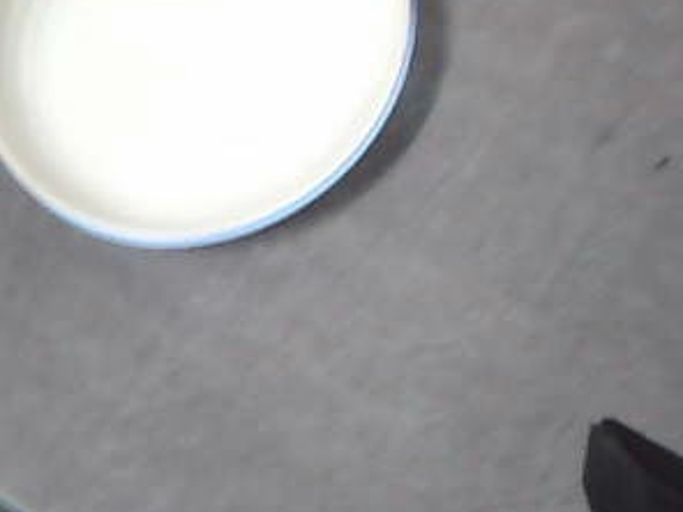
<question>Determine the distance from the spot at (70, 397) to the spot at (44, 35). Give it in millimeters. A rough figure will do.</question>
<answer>Looks like 180 millimeters.</answer>
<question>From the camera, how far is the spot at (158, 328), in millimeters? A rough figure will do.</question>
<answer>Approximately 448 millimeters.</answer>
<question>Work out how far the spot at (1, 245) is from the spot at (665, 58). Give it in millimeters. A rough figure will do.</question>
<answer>It's about 304 millimeters.</answer>
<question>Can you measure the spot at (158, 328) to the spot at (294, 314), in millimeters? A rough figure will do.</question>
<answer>About 60 millimeters.</answer>
